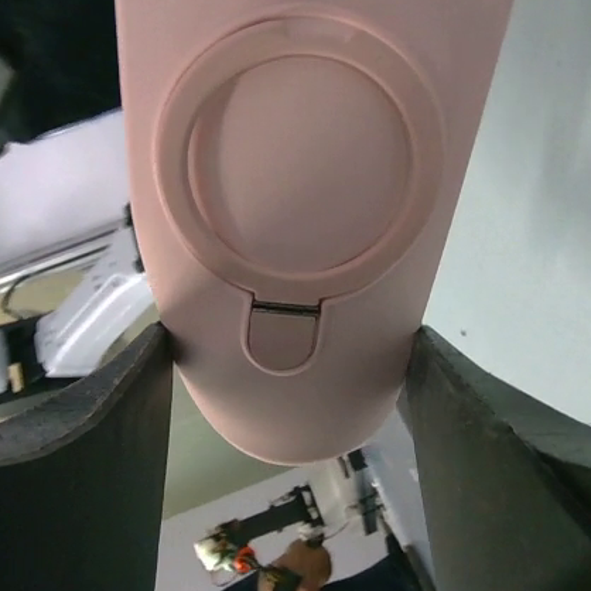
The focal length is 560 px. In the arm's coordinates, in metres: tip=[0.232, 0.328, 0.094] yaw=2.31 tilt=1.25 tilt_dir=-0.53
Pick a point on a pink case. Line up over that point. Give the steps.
Pink case: at (308, 72)
Where the gripper would land: (576, 233)
Error right in the image ≈ -0.019 m
Error up in the image ≈ 0.074 m
Image right, in the arm's axes = (cos(yaw), sin(yaw)) = (cos(2.31), sin(2.31)) = (-0.674, 0.739)
Image up, in the arm's axes = (-sin(yaw), cos(yaw)) = (-0.739, -0.674)
Move = error right · image right + error up · image up = -0.019 · (-0.674, 0.739) + 0.074 · (-0.739, -0.674) = (-0.042, -0.064) m
Target = tip + move = (0.232, 0.328) + (-0.042, -0.064) = (0.190, 0.264) m
Length of the move = √((-0.042)² + (-0.064)²) = 0.077 m
Lined up to begin with (within 0.02 m)? 0.077 ≥ 0.02, so no
